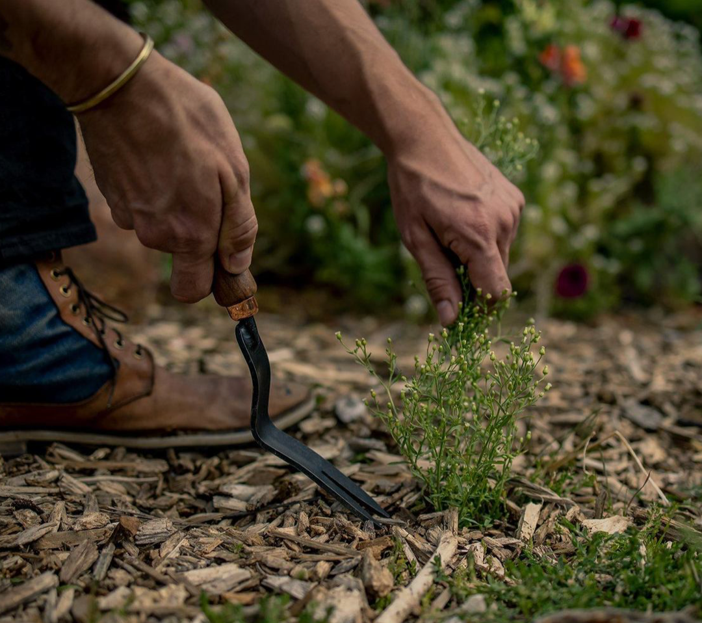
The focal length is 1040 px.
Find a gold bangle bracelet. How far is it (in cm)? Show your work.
Pixel: (116, 80)
Endpoints: (73, 112), (153, 45)
Span in pixels = √((153 - 73)² + (112 - 45)²) = 104 px
Real span ≈ 6.2 cm
Distance from the camera = focal length · real span / span in pixels = 1040 · 6.2 / 104 = 62.0 cm
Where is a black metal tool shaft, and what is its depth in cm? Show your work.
Pixel: (289, 442)
Endpoints: (236, 330), (362, 518)
Span in pixels = √((362 - 236)² + (518 - 330)²) = 226 px
Real span ≈ 16.4 cm
Distance from the camera = focal length · real span / span in pixels = 1040 · 16.4 / 226 = 75.5 cm
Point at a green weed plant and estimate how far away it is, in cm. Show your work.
Pixel: (461, 406)
Endpoints: (461, 523), (463, 270)
Span in pixels = √((463 - 461)² + (523 - 270)²) = 253 px
Real span ≈ 18.0 cm
Distance from the camera = focal length · real span / span in pixels = 1040 · 18.0 / 253 = 74.0 cm
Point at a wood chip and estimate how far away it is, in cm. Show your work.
Pixel: (218, 577)
Endpoints: (185, 579), (251, 575)
Span in pixels = √((251 - 185)² + (579 - 575)²) = 66 px
Real span ≈ 4.1 cm
Distance from the camera = focal length · real span / span in pixels = 1040 · 4.1 / 66 = 64.6 cm
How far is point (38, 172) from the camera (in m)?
0.798
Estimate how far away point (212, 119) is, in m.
0.636
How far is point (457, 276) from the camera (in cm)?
81.9
